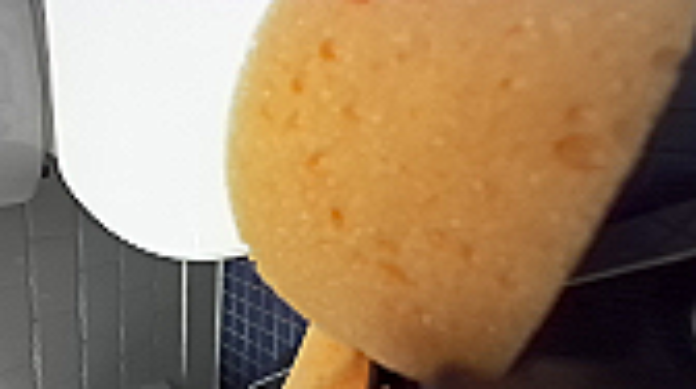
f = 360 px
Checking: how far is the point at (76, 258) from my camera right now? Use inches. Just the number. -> 28.9
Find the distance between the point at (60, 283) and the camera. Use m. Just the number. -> 0.717
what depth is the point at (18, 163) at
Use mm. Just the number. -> 494
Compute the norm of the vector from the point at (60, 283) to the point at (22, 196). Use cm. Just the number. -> 26.1
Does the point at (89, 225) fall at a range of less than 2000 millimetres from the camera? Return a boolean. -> True
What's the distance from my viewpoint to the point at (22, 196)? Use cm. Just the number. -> 54.0
